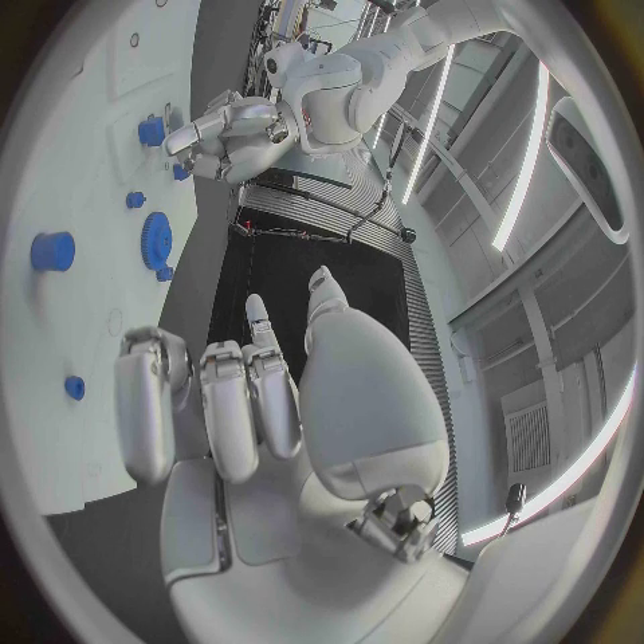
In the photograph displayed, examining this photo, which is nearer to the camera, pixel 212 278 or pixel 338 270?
pixel 212 278

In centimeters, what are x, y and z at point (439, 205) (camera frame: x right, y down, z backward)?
(224.2, -168.8, -258.6)

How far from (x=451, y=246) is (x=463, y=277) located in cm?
54.2

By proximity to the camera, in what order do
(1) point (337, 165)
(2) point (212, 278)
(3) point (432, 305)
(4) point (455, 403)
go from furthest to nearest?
(3) point (432, 305) → (4) point (455, 403) → (1) point (337, 165) → (2) point (212, 278)

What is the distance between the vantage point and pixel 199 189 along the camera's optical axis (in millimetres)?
289

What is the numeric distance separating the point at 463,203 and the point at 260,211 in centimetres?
323.8

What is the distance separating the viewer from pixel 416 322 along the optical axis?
1.393 meters

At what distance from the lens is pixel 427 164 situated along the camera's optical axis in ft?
8.574

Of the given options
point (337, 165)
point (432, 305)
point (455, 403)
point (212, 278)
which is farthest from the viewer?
point (432, 305)

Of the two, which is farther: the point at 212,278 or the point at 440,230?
the point at 440,230

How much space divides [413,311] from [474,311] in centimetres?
89.7

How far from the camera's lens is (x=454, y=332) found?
1684 millimetres

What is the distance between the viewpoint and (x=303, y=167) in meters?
0.595

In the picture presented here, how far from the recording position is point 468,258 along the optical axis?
7.041ft

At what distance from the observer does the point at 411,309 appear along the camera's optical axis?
1.422 metres

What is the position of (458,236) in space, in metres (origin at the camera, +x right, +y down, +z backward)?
(2.368, -1.135, -2.341)

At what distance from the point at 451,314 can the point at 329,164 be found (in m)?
1.943

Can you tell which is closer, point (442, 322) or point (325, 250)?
point (325, 250)

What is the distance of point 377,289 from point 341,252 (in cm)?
32.1

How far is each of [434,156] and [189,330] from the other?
164.11 inches

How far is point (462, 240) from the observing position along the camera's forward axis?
2273 millimetres

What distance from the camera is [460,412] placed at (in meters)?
1.329

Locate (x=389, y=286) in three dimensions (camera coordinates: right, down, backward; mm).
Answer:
(544, -209, -1263)
